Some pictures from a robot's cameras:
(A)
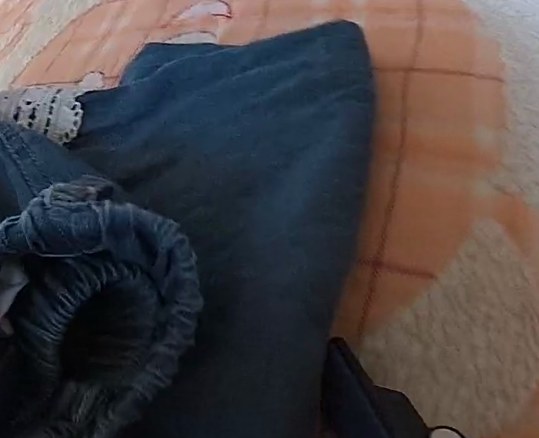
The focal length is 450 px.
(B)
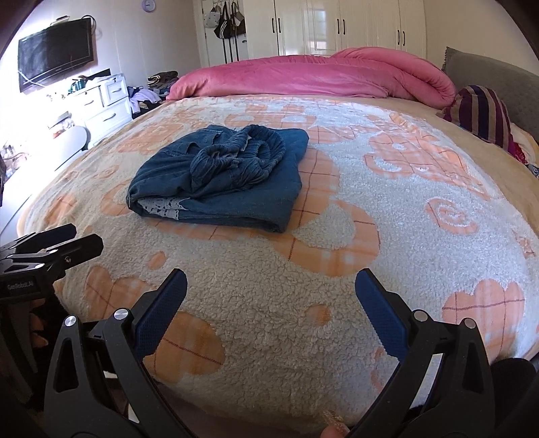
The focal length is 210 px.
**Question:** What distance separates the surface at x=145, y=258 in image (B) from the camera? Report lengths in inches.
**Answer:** 6.7 inches

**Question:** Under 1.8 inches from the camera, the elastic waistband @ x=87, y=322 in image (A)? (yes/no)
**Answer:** no

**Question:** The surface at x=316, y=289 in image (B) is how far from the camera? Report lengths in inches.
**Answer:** 5.5 inches

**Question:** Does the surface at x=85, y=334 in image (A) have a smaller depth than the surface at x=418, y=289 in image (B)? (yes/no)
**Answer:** yes

